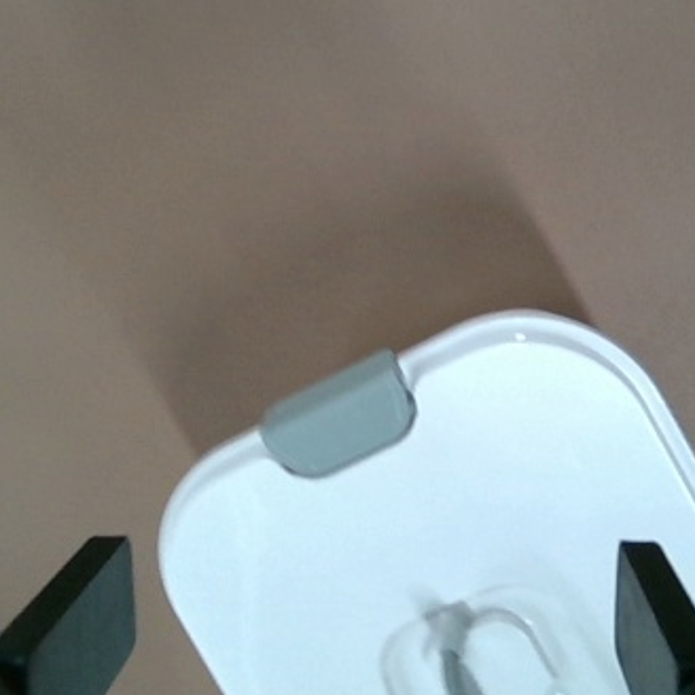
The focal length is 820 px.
Q: If a push sent the handle at column 486, row 679 sliding away from the lid at column 293, row 604, which direction would it head from the camera's viewpoint, right or left?
A: right
B: left
A: A
Q: To push the handle at column 486, row 679 toward the lid at column 293, row 604, which side of the handle at column 486, row 679 does my hand go on, left or right, from the camera's view?
A: left
B: right
A: B
